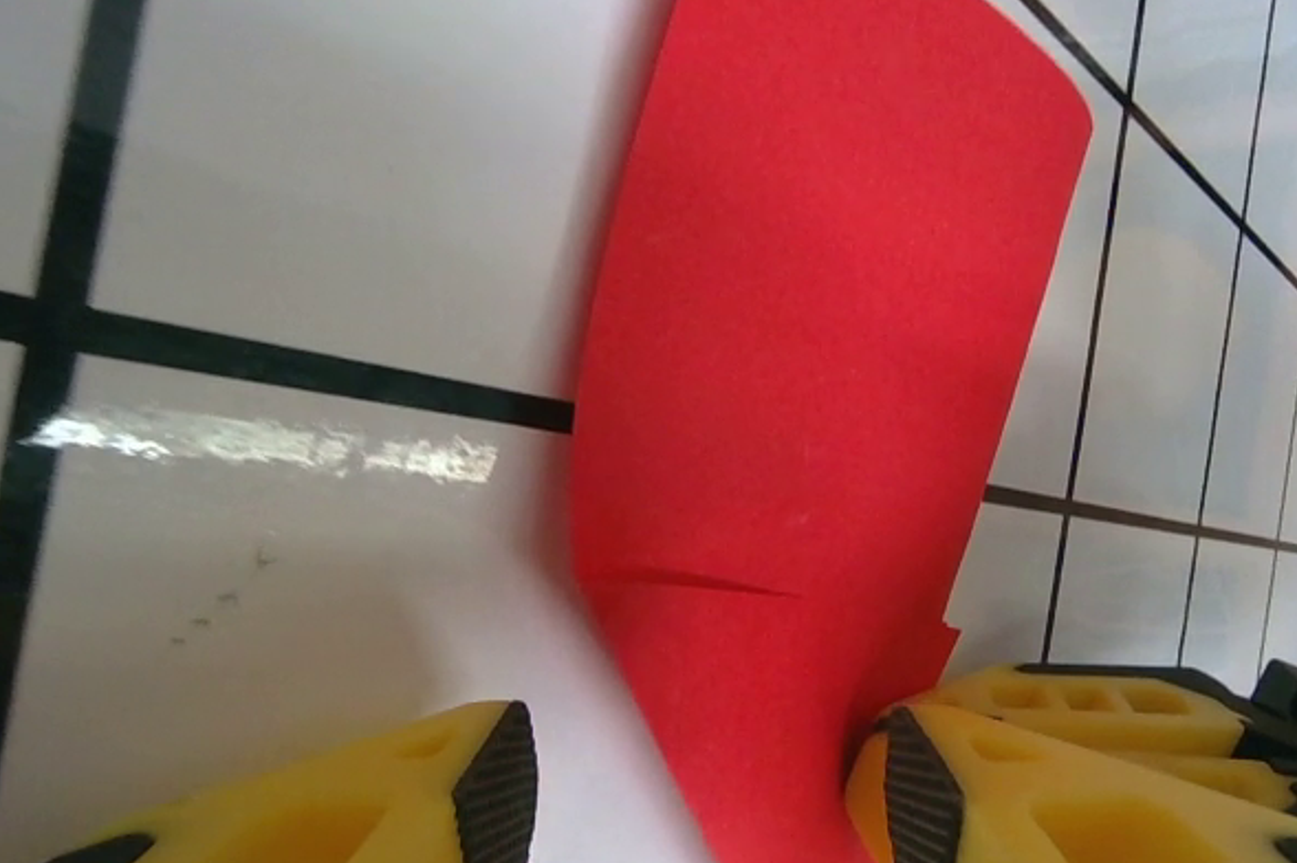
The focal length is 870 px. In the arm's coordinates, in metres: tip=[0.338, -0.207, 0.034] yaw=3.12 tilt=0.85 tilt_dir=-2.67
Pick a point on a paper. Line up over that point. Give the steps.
Paper: at (815, 333)
Spot straight below the gripper: (571, 678)
Gap right in the picture ≈ 0.043 m
Gap up in the picture ≈ 0.045 m
Picture right, in the arm's axes = (cos(yaw), sin(yaw)) = (cos(3.12), sin(3.12)) = (-1.000, 0.022)
Picture up, in the arm's axes = (-sin(yaw), cos(yaw)) = (-0.022, -1.000)
Move = gap right × picture right + gap up × picture up = 0.043 × (-1.000, 0.022) + 0.045 × (-0.022, -1.000) = (-0.044, -0.044) m
Goal = tip + move = (0.338, -0.207) + (-0.044, -0.044) = (0.294, -0.251) m
Length of the move = √((-0.044)² + (-0.044)²) = 0.062 m
Lined up to begin with (within 0.02 m)? 0.062 ≥ 0.02, so no
